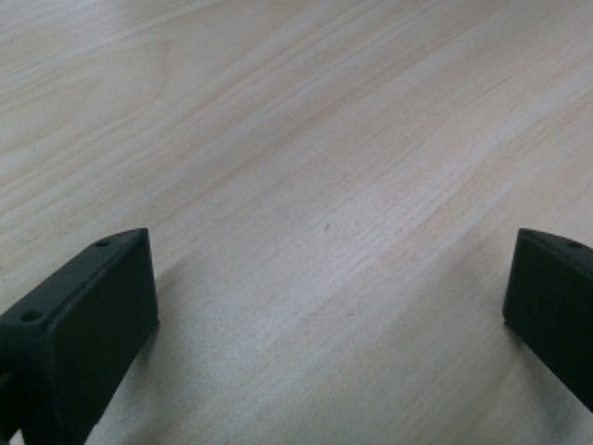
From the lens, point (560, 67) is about 178 mm away.
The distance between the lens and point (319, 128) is 158 mm.
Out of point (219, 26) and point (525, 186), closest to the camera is point (525, 186).
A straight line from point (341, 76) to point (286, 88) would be 25 mm long.
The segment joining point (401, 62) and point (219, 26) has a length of 84 mm.
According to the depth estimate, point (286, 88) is 167 mm from the camera.
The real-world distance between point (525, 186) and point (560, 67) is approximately 69 mm.
